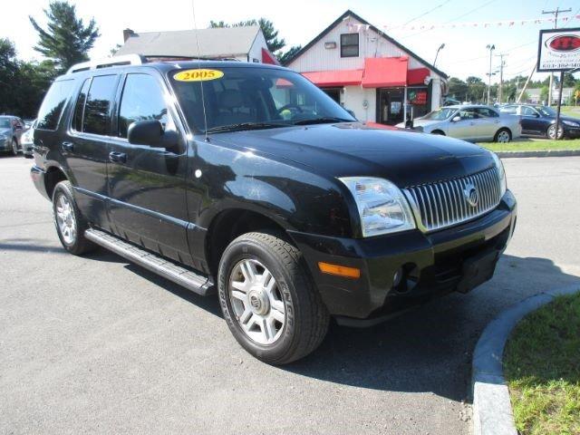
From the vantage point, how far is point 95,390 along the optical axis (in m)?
3.03

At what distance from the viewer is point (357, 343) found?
3500mm

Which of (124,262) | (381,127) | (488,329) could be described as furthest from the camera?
(124,262)

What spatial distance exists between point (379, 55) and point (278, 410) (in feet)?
94.1

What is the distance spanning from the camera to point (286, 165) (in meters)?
2.85

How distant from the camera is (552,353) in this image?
2938 mm

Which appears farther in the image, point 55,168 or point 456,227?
point 55,168

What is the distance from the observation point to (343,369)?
3.17 meters

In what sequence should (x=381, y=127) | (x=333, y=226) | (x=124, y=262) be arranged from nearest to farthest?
(x=333, y=226) → (x=381, y=127) → (x=124, y=262)

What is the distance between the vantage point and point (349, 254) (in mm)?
2605

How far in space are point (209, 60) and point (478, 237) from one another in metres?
2.64

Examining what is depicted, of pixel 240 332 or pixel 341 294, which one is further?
pixel 240 332

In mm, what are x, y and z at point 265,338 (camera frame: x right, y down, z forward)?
(-154, 775, 3225)

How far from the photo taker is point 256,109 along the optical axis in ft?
12.9

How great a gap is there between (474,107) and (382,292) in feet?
53.0

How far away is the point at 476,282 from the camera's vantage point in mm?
3076

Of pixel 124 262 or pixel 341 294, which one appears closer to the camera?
pixel 341 294

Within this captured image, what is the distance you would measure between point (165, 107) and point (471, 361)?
2.76m

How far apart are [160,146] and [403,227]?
6.02 ft

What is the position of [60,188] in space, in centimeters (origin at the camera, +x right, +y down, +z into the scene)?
(-252, -31, 553)

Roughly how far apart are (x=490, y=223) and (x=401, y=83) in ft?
82.5

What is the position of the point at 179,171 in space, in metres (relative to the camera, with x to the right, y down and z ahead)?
(-0.77, -0.32, 3.54)

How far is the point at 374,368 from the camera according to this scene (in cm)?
316
